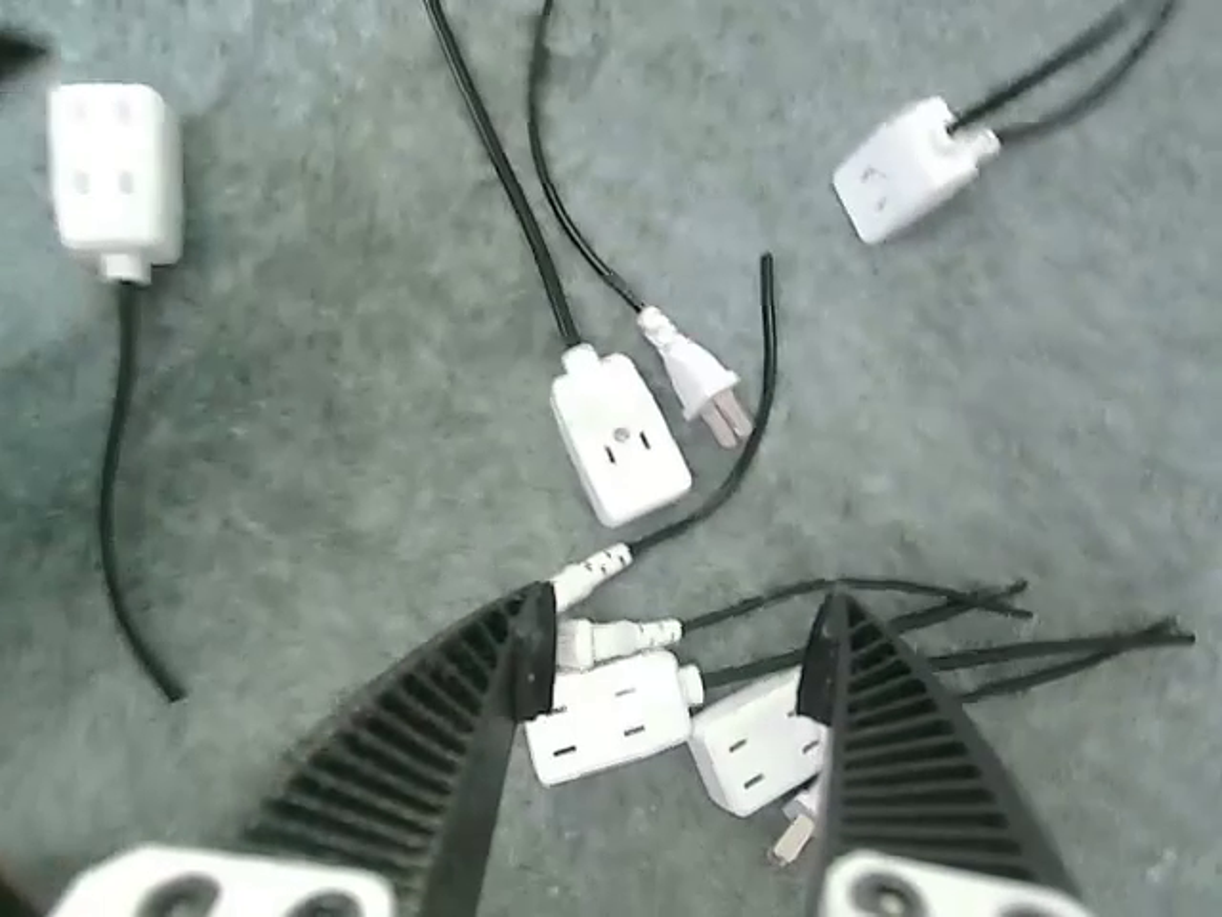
**In the real world, how wide is the white plastic plug seen at (913, 163)? Measure in centimeters.**
3.2 cm

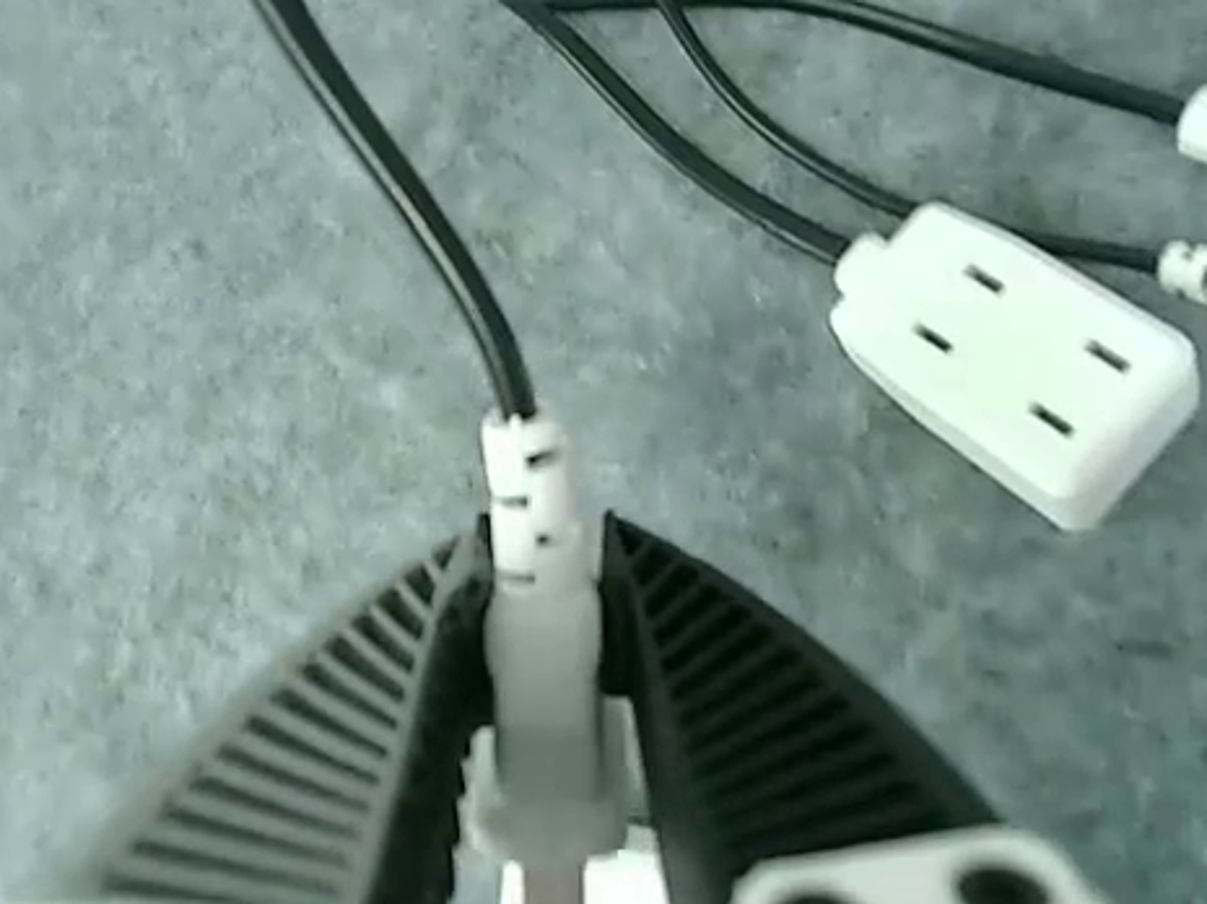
**In the real world, how wide is the white plug seen at (1062, 388)? Measure in centimeters.**
3.1 cm

